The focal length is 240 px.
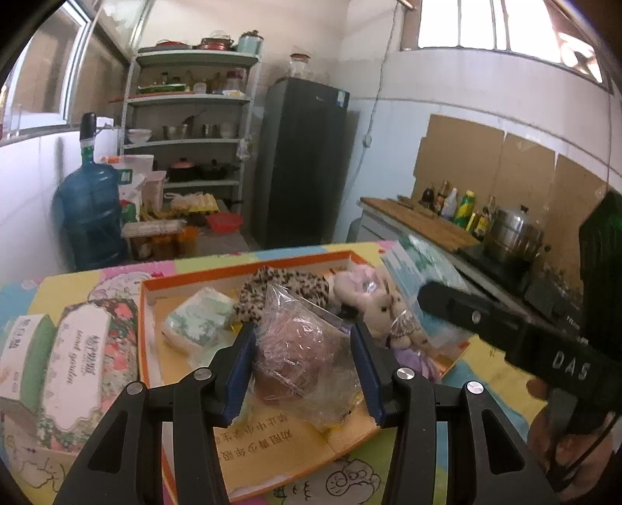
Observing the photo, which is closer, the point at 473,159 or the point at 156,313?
the point at 156,313

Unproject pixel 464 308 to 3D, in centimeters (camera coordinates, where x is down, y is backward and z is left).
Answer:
(2.2, -10.5, -8.3)

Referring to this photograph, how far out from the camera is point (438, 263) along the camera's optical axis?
13.6 centimetres

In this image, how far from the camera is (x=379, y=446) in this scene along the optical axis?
14.5 cm

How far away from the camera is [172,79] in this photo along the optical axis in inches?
50.51

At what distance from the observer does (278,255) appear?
0.39 m

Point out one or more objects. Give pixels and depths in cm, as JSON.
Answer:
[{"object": "orange-rimmed box", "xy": [243, 270], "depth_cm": 28.7}]

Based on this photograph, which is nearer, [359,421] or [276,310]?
[276,310]

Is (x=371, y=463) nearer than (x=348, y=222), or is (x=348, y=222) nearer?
(x=371, y=463)

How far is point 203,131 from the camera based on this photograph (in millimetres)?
1667

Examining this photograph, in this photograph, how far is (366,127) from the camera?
1760mm

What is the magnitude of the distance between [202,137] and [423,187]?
178.1cm

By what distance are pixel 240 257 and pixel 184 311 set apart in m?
0.17

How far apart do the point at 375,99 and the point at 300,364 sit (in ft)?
7.06

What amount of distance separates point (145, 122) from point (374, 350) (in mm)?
2251

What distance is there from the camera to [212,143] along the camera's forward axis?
1784 mm

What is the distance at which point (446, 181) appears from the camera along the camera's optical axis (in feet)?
4.02

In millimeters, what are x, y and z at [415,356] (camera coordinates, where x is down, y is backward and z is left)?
(81, -190, -98)
